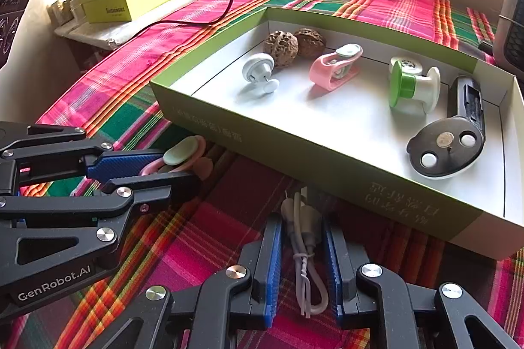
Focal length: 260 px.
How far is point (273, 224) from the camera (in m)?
0.109
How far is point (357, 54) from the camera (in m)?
0.191
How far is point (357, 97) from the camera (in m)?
0.185
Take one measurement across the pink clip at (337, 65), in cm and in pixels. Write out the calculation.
True span ≈ 2.6 cm
Edges: (329, 53), (347, 81)
Apparent span = √((347 − 329)² + (81 − 53)²) = 33 px
